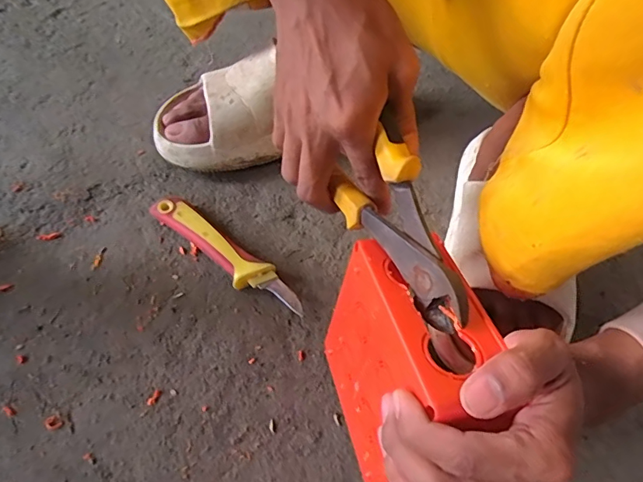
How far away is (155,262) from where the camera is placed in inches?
16.20

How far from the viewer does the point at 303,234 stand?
44.1 centimetres

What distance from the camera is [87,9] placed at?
64.6 cm

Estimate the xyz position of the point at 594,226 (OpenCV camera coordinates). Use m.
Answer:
(0.108, -0.006, 0.183)

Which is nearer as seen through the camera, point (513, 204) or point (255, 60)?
point (513, 204)

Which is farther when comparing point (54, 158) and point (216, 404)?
point (54, 158)

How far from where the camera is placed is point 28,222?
16.79 inches

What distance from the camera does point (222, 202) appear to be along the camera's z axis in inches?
17.72

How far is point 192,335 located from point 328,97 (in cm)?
22.5

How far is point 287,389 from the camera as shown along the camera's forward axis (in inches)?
14.12

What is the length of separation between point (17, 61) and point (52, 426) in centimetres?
45.7

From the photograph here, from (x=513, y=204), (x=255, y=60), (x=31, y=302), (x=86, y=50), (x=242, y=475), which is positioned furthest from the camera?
(x=86, y=50)

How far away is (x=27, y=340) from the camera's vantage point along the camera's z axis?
368 mm

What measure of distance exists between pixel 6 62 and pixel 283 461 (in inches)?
22.29

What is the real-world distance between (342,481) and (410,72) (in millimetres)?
277

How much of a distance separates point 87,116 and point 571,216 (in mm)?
493

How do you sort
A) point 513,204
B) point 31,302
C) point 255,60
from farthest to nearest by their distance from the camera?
1. point 255,60
2. point 31,302
3. point 513,204

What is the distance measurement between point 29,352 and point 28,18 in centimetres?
50.4

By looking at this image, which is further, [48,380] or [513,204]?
[48,380]

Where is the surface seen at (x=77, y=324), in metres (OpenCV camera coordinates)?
(-0.199, 0.068, 0.376)

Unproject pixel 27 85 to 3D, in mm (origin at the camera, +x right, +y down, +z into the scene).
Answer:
(-341, -180, 534)

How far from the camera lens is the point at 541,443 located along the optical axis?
0.667 ft

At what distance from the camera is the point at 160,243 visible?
1.386 ft
